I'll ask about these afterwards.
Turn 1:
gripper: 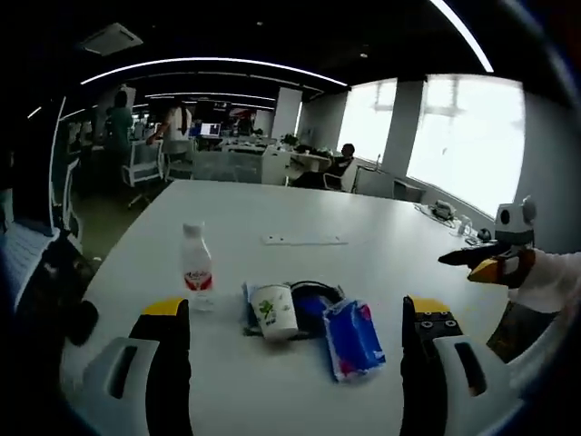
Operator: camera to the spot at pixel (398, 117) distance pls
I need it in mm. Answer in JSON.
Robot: {"result_mm": 2627}
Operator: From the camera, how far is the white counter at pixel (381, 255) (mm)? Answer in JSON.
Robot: {"result_mm": 596}
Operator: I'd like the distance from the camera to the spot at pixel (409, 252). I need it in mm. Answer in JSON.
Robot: {"result_mm": 640}
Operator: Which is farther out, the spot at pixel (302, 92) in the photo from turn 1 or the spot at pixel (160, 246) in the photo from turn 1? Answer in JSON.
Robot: {"result": "spot at pixel (302, 92) in the photo from turn 1"}
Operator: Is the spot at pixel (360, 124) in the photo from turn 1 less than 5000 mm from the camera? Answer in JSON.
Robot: {"result": true}
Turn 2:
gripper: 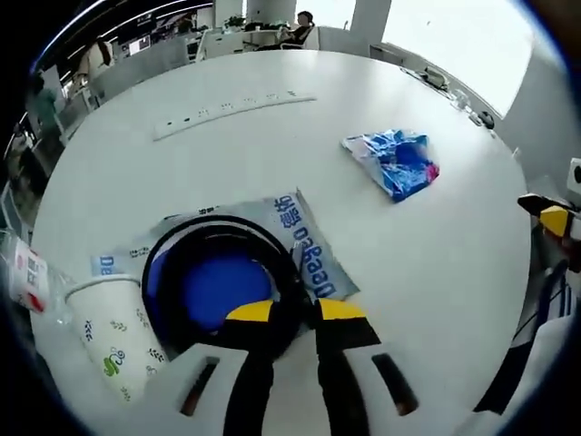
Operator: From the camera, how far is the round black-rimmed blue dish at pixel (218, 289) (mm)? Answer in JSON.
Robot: {"result_mm": 123}
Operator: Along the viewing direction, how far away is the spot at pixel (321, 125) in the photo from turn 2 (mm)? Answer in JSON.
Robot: {"result_mm": 259}
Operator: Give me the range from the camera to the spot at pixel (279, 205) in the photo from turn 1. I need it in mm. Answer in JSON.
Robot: {"result_mm": 837}
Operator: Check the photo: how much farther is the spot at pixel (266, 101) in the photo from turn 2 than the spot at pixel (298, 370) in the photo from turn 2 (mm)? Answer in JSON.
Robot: {"result_mm": 186}
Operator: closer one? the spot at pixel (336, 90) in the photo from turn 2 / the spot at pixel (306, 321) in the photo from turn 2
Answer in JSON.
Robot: {"result": "spot at pixel (306, 321) in the photo from turn 2"}
